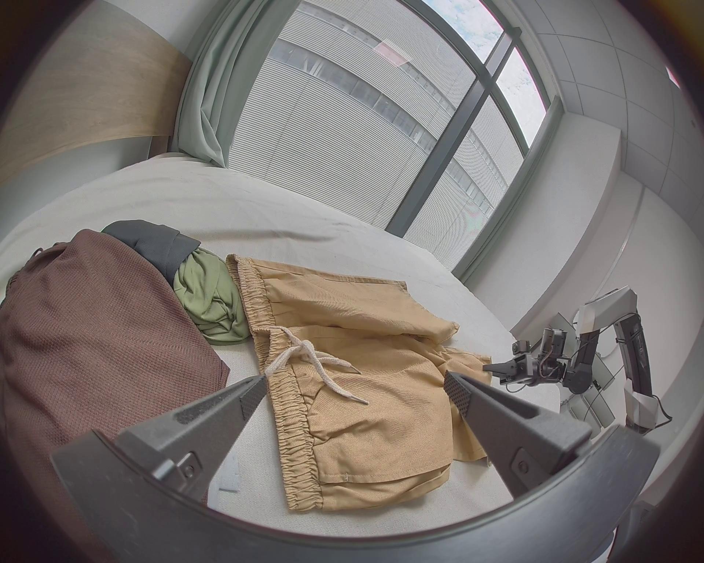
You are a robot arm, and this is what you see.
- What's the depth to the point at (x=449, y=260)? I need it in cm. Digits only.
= 181.1
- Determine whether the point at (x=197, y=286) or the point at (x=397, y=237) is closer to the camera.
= point at (x=197, y=286)
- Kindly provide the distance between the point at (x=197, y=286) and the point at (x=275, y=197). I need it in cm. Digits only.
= 65.3
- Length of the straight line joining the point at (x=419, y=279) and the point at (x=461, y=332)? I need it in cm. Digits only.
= 28.2
